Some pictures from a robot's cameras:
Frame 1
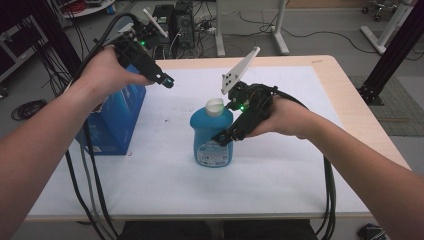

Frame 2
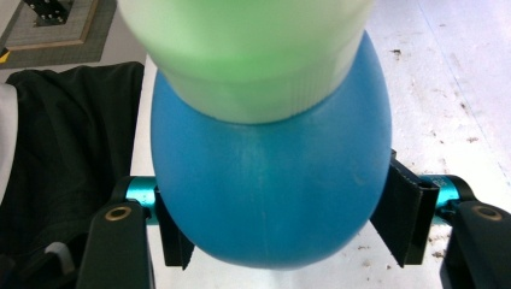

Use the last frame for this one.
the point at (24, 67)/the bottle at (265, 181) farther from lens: point at (24, 67)
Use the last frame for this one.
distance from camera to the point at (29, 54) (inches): 50.5
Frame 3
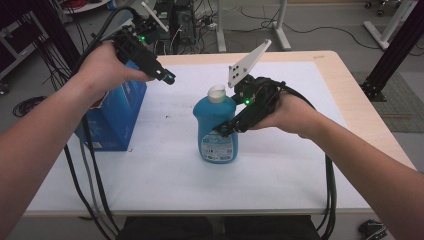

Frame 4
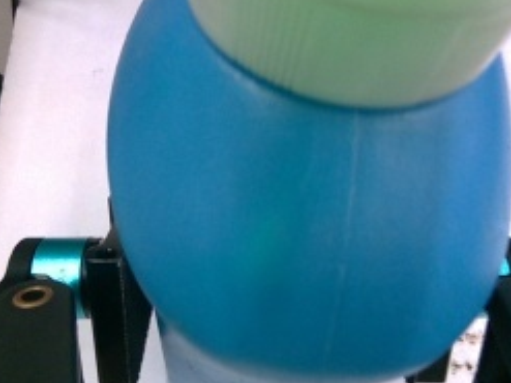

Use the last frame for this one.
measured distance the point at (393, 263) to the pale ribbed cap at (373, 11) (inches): 1.2
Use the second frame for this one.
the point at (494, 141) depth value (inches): 8.1
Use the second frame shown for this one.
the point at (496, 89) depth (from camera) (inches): 8.8
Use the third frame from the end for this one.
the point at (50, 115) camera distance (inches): 10.5
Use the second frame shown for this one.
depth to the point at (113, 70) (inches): 12.6
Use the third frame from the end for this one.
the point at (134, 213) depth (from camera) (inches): 2.8
